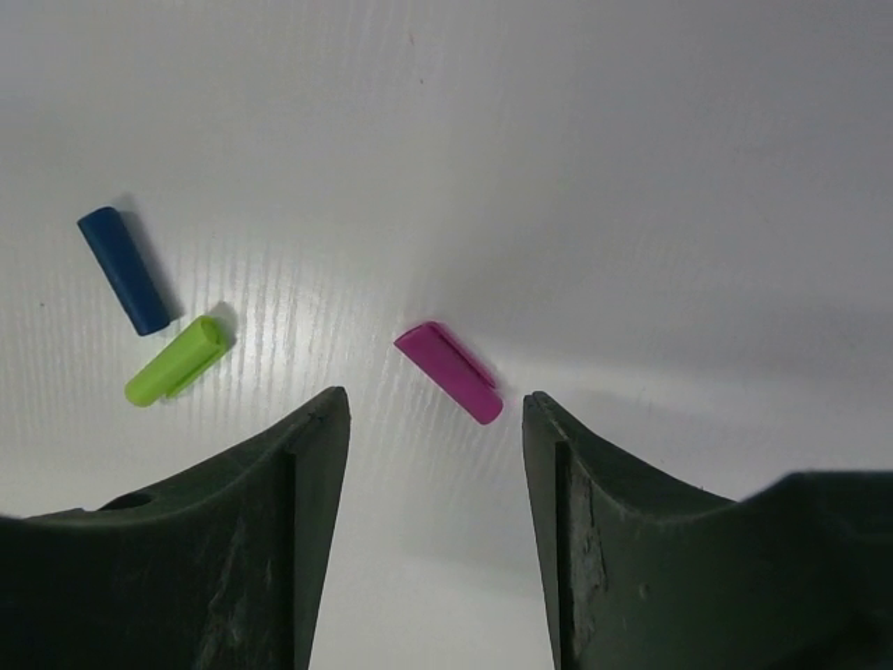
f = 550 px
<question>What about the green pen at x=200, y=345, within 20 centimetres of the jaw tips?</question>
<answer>yes</answer>
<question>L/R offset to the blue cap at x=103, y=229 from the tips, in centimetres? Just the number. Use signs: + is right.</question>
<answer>-10.7</answer>
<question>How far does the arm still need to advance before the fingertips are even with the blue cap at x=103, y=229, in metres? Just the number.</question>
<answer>0.049</answer>
